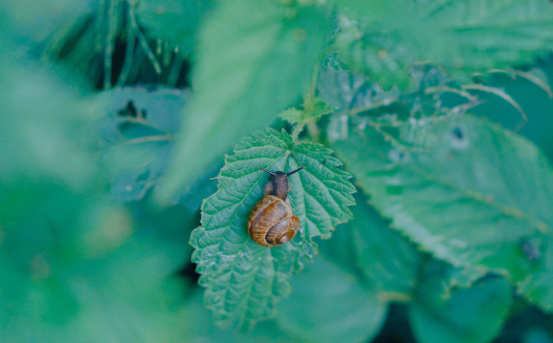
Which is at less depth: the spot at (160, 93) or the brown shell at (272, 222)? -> The brown shell at (272, 222).
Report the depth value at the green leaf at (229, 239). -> 21.3 cm.
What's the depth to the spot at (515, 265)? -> 28.2 cm.
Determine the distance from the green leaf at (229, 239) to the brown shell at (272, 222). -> 2.2 cm.
